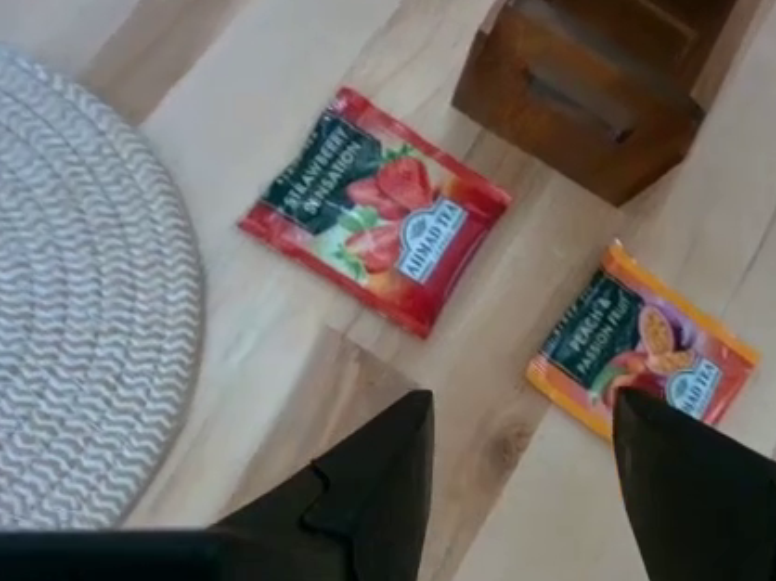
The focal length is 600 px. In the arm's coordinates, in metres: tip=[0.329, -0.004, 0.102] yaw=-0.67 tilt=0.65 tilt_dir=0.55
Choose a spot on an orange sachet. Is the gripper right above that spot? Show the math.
Orange sachet: pixel (645, 361)
Spot straight below the gripper: (426, 443)
Error right in the picture ≈ 0.080 m
Error up in the picture ≈ 0.031 m
Picture right, in the arm's axes = (cos(yaw), sin(yaw)) = (cos(-0.67), sin(-0.67)) = (0.784, -0.621)
Picture up, in the arm's axes = (-sin(yaw), cos(yaw)) = (0.621, 0.784)
Move = error right · picture right + error up · picture up = 0.080 · (0.784, -0.621) + 0.031 · (0.621, 0.784) = (0.082, -0.025) m
Target = tip + move = (0.329, -0.004) + (0.082, -0.025) = (0.411, -0.029) m
Length of the move = √(0.082² + (-0.025)²) = 0.086 m
Lined up (within 0.02 m)? 0.086 ≥ 0.02, so no
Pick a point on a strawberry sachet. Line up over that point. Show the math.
Strawberry sachet: pixel (372, 208)
Spot straight below the gripper: (426, 443)
Error right in the picture ≈ -0.024 m
Error up in the picture ≈ 0.080 m
Picture right, in the arm's axes = (cos(yaw), sin(yaw)) = (cos(-0.67), sin(-0.67)) = (0.784, -0.621)
Picture up, in the arm's axes = (-sin(yaw), cos(yaw)) = (0.621, 0.784)
Move = error right · picture right + error up · picture up = -0.024 · (0.784, -0.621) + 0.080 · (0.621, 0.784) = (0.031, 0.078) m
Target = tip + move = (0.329, -0.004) + (0.031, 0.078) = (0.360, 0.074) m
Length of the move = √(0.031² + 0.078²) = 0.084 m
Lined up already (within 0.02 m)? 0.084 ≥ 0.02, so no
